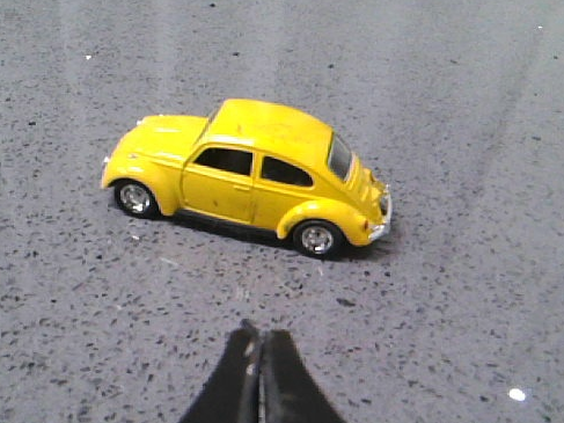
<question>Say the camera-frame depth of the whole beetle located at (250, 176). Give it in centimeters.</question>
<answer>That's 19.9 centimeters.</answer>
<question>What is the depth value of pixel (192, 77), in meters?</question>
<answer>Around 0.320 meters.</answer>
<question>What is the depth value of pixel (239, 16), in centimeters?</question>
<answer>I'd estimate 41.1 centimeters.</answer>
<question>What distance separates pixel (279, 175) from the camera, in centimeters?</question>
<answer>The camera is 19.7 centimeters from pixel (279, 175).</answer>
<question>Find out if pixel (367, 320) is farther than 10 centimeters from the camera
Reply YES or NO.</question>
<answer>YES</answer>
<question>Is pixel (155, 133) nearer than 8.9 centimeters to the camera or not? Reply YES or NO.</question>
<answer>NO</answer>
